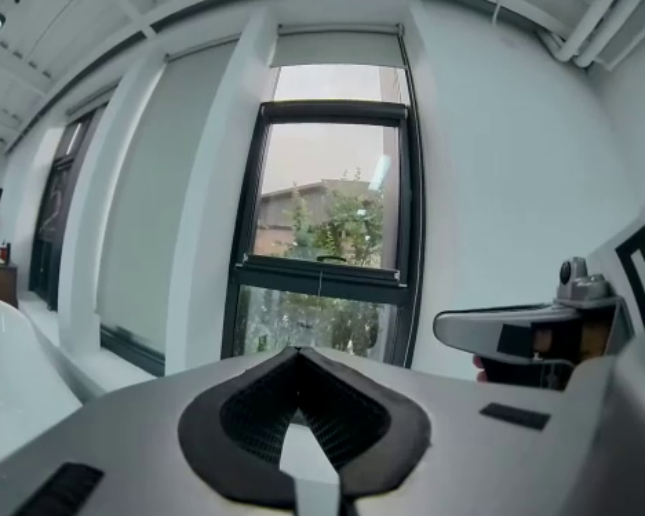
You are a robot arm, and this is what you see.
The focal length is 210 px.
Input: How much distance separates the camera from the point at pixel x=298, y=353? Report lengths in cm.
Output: The point at pixel x=298, y=353 sits about 10.1 cm away.
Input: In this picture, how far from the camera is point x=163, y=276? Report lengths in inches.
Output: Estimated at 30.6 in.
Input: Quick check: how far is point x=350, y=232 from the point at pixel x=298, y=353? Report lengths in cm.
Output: ~83.9 cm
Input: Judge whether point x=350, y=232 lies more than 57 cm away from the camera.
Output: Yep.
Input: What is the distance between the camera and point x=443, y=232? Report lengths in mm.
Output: 654 mm, roughly.
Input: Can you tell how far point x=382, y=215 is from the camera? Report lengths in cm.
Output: Estimated at 90.7 cm.
